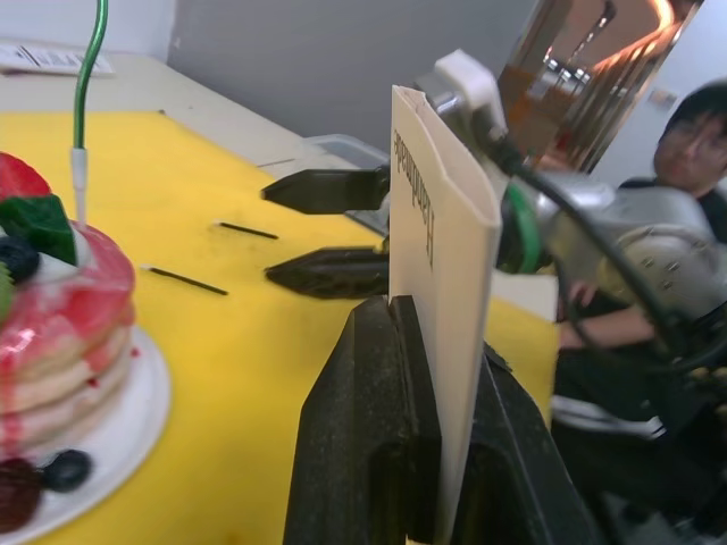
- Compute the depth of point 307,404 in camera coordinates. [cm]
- Its depth is about 6.5 cm.
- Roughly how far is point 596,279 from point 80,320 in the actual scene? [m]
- 0.247 m or so.
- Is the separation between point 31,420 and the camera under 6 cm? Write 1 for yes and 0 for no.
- 0
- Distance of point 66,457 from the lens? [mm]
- That's 150 mm.
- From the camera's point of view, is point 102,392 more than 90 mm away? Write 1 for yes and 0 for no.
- 1
